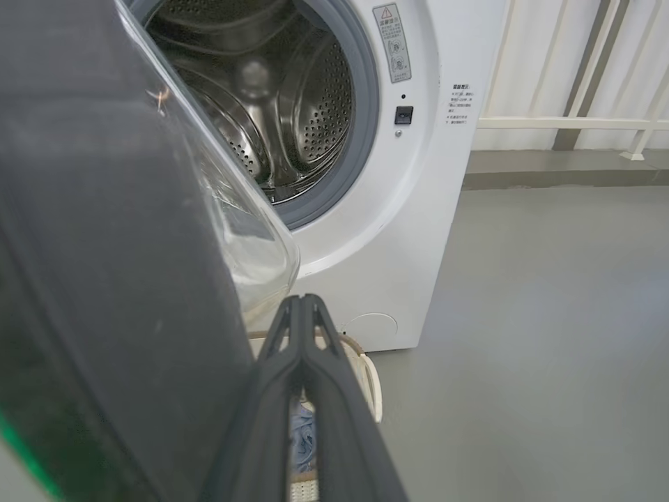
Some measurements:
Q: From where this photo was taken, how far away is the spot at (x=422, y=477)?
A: ~51.6 cm
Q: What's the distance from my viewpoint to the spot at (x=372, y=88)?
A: ~40.2 cm
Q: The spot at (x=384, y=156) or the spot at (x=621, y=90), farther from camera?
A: the spot at (x=621, y=90)
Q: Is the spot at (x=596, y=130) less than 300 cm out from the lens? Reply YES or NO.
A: YES
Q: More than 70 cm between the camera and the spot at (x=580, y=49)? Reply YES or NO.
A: YES
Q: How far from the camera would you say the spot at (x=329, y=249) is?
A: ~52.7 cm
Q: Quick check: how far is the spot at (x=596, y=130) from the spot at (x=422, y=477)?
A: ~167.3 cm
